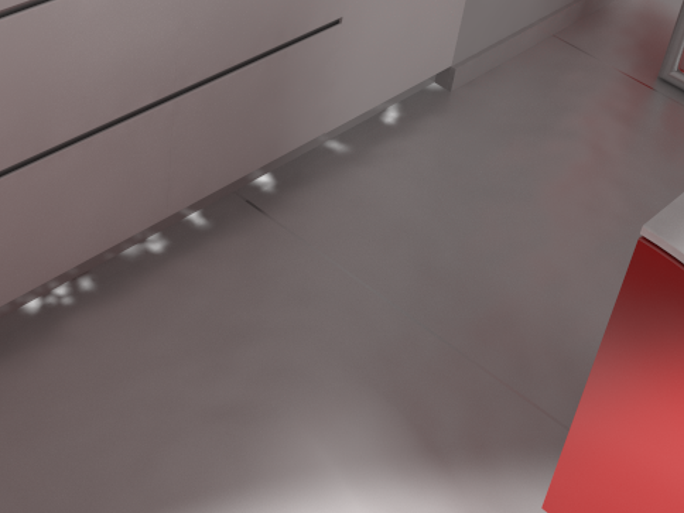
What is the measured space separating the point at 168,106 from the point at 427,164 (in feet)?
3.24

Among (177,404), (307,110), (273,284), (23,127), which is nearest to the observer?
(23,127)

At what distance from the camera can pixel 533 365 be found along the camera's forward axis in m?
3.13

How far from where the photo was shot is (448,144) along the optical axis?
3.79m

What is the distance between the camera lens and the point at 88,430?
281 cm

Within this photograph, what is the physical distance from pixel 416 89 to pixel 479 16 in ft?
1.01

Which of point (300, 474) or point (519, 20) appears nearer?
point (300, 474)

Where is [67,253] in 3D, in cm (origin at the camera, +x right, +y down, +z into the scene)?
(-65, -1, 299)

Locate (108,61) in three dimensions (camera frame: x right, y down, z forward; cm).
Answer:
(-51, -43, 273)

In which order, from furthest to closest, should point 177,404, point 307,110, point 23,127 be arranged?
point 307,110 → point 177,404 → point 23,127

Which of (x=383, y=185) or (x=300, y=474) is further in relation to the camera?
(x=383, y=185)

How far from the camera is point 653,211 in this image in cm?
368

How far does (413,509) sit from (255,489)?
0.34 meters

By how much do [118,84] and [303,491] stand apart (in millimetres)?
983

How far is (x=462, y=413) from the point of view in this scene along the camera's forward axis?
118 inches

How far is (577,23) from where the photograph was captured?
4467 mm

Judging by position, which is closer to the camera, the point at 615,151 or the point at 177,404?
the point at 177,404

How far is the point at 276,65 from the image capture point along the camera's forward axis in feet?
10.6

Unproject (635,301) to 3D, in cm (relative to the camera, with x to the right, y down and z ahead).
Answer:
(53, 8, 226)

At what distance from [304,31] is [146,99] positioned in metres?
0.54

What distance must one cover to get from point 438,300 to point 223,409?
2.22 ft

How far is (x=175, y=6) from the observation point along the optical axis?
9.19 ft

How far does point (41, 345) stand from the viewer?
9.76ft
